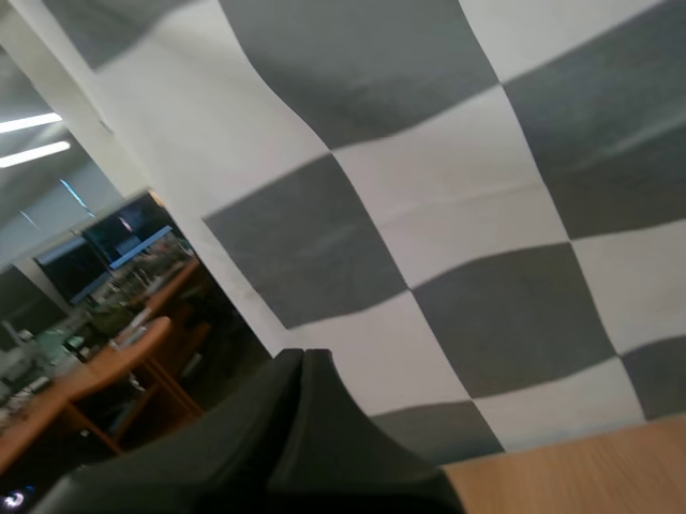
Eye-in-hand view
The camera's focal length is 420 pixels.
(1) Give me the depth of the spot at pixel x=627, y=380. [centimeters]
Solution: Roughly 41.2 cm.
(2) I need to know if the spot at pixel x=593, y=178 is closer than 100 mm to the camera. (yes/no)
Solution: no
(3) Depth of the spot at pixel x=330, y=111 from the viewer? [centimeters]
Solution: Depth: 33.3 cm.
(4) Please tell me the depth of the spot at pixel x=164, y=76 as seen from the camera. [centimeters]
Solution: Close to 35.6 cm.
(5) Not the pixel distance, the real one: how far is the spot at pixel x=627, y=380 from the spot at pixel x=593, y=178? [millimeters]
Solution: 230 mm or so.
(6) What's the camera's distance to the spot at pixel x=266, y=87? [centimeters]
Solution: Depth: 33.6 cm.
